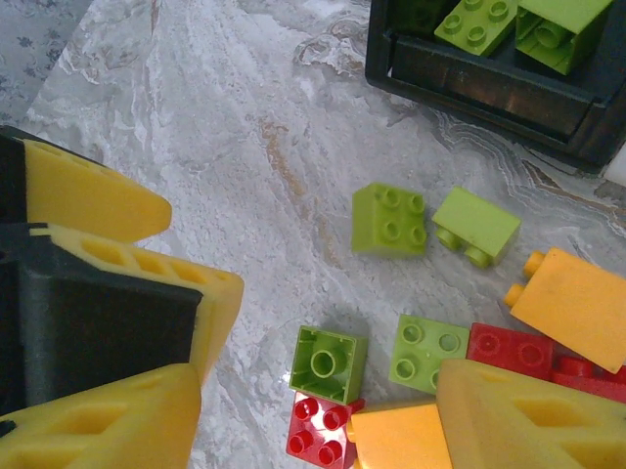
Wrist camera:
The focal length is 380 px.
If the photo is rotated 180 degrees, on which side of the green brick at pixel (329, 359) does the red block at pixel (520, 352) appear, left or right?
left
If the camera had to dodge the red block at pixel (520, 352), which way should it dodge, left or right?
left
